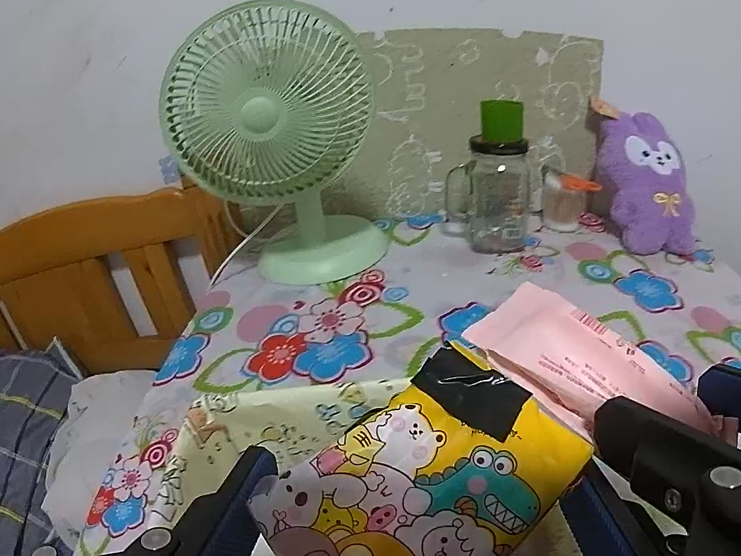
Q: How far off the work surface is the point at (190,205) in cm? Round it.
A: 8 centimetres
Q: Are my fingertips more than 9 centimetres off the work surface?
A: Yes
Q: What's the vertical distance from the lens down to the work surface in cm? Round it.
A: 25 centimetres
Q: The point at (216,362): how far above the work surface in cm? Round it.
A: 0 centimetres
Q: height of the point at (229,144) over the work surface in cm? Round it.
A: 19 centimetres
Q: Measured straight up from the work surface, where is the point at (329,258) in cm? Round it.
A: 2 centimetres
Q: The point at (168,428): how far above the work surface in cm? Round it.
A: 0 centimetres
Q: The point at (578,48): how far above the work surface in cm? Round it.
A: 26 centimetres
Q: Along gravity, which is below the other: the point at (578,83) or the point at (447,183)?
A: The point at (447,183)
